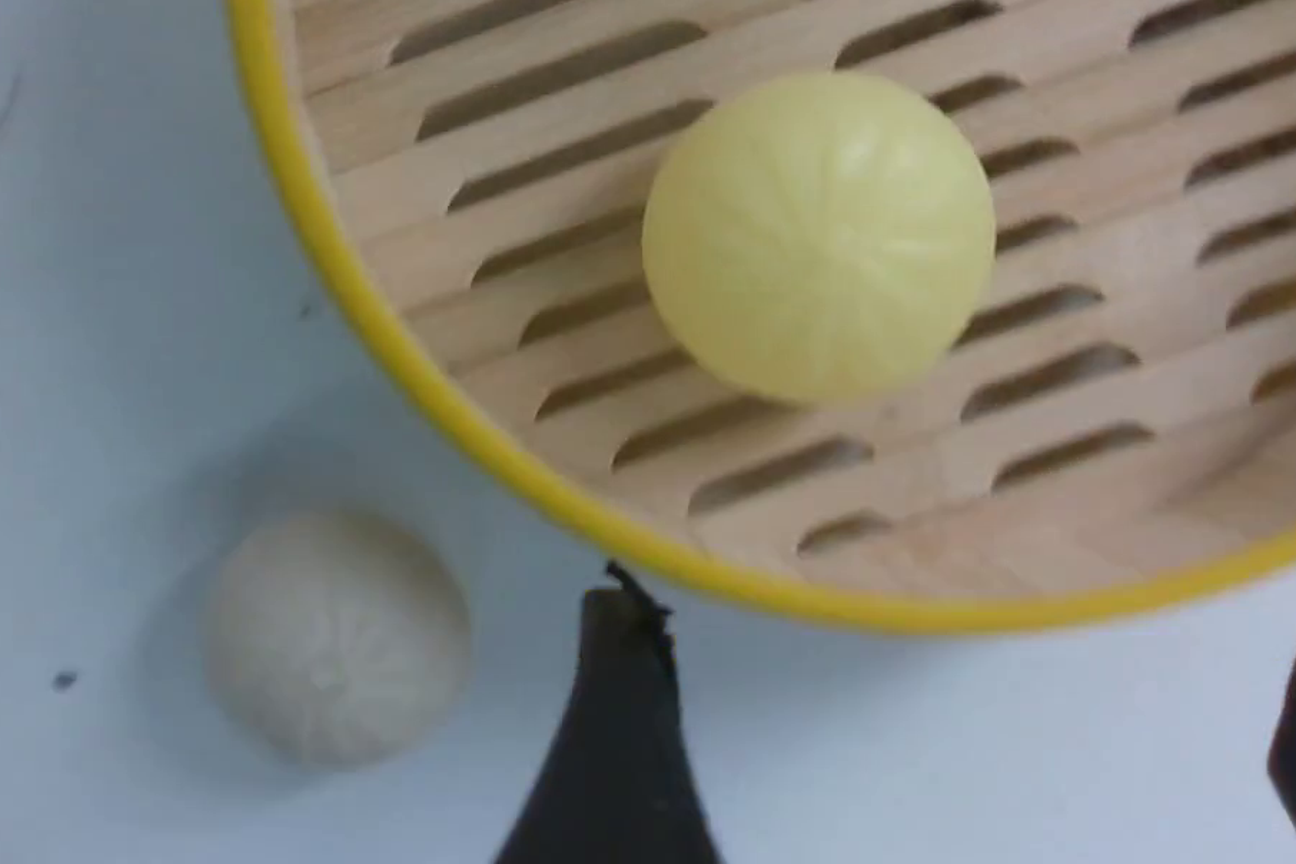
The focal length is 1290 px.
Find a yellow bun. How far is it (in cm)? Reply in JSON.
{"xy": [817, 222], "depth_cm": 18.9}
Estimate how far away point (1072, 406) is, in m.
0.227
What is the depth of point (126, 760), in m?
0.268
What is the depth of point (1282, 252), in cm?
22.5
